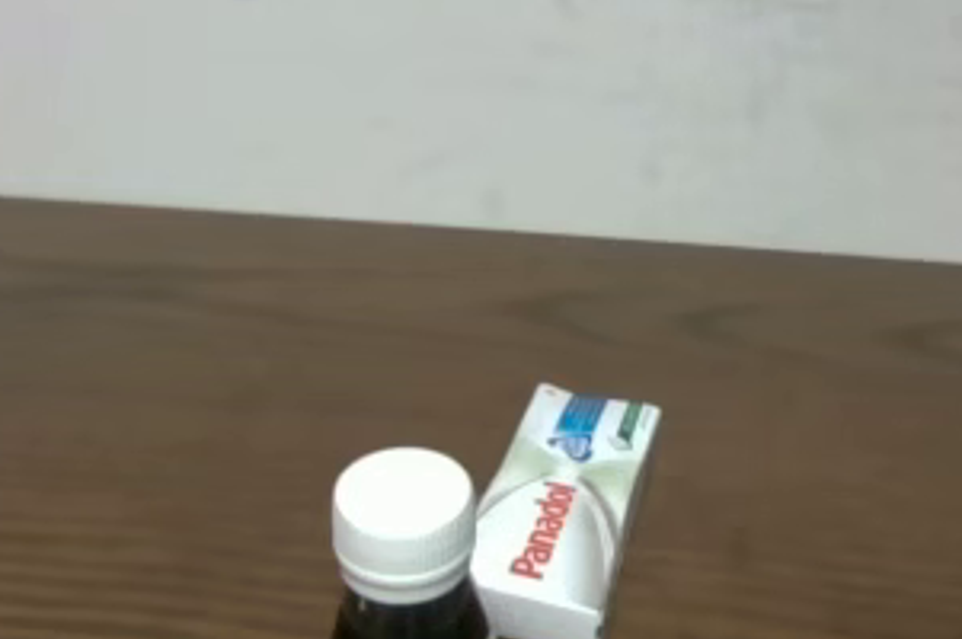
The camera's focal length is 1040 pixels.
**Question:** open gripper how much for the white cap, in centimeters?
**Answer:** about 2.9 centimetres

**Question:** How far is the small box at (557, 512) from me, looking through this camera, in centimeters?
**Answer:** about 34.7 centimetres

